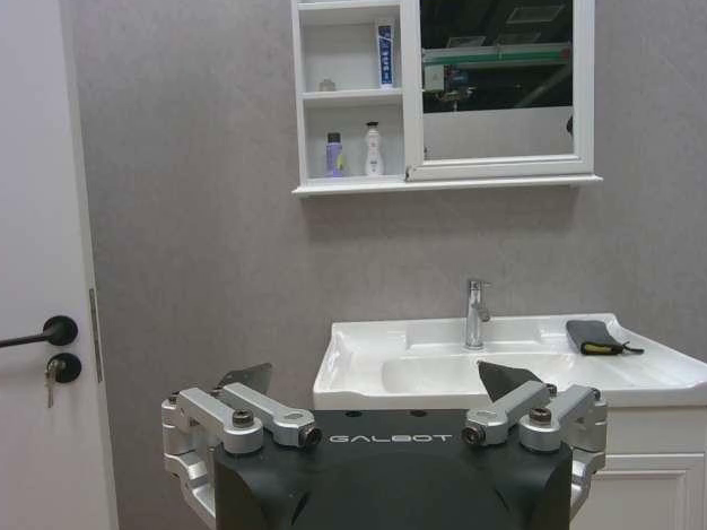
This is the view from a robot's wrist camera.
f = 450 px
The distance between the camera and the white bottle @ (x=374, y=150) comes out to 45.1 inches.
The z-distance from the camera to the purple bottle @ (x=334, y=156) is 44.8 inches.
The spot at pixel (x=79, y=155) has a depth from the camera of 27.0 inches.
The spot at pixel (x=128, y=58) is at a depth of 47.7 inches.
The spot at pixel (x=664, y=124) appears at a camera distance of 46.0 inches.
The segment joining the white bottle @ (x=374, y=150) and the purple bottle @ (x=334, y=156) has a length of 4.0 inches.
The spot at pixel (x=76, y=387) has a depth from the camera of 28.9 inches.
